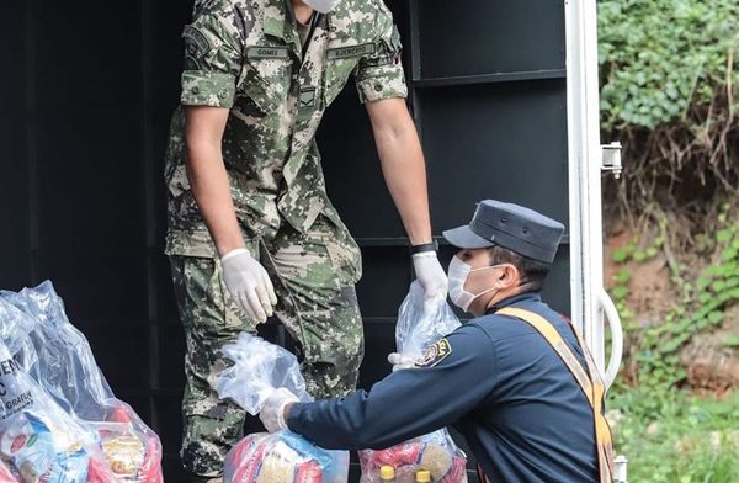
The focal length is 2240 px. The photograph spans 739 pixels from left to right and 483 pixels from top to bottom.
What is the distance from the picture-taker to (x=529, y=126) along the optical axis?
6.23m

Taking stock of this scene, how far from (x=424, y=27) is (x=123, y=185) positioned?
157 cm

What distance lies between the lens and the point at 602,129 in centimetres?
1201

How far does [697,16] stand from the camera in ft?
38.7

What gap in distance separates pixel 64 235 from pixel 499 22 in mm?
2077

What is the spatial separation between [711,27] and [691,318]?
1.56m

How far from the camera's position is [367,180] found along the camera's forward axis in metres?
6.76

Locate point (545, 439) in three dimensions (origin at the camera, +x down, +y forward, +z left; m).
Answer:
(0.38, 4.28, -0.34)

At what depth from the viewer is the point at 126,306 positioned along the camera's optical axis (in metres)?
7.68

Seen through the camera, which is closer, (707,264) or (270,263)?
(270,263)

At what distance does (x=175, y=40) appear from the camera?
7393mm

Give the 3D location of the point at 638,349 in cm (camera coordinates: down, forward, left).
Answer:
(58, 1210, -145)

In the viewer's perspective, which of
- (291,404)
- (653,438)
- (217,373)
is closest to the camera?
(291,404)

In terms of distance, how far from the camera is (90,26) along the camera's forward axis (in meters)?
7.58

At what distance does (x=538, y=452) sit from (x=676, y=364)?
779 cm

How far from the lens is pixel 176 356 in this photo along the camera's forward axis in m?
7.55

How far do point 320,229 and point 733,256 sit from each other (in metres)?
6.34

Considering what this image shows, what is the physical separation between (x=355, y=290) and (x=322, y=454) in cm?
177

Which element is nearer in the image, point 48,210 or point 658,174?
point 48,210

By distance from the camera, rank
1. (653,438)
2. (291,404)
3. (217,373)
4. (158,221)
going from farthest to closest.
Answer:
(653,438), (158,221), (217,373), (291,404)

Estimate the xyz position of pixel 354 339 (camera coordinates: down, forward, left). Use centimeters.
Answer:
(26, 584, 4)

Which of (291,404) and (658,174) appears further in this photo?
(658,174)

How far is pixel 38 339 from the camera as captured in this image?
500cm
